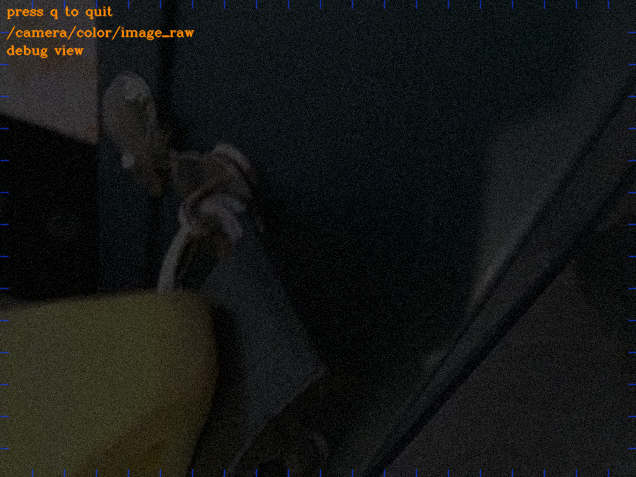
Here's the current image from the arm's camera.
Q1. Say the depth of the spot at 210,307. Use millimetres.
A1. The depth is 107 millimetres.

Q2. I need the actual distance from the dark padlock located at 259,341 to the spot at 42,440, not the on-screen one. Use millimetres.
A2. 31 millimetres or so.

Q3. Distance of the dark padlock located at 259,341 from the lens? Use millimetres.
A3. Looks like 98 millimetres.

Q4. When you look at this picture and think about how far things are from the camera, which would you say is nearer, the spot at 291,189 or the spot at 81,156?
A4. The spot at 291,189 is closer.

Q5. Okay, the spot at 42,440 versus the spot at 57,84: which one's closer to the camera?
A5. The spot at 42,440 is nearer the lens.

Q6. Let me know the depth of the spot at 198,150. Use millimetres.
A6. Around 128 millimetres.

